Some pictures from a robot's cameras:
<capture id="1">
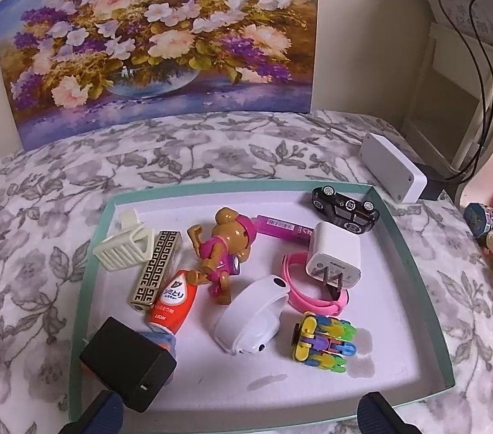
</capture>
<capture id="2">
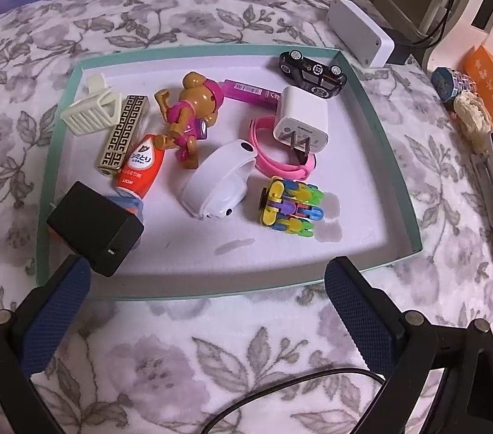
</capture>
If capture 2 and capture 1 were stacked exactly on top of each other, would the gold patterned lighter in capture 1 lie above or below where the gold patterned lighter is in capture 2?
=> Below.
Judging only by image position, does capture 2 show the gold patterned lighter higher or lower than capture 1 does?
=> Higher.
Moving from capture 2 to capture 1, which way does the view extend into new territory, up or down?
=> Up.
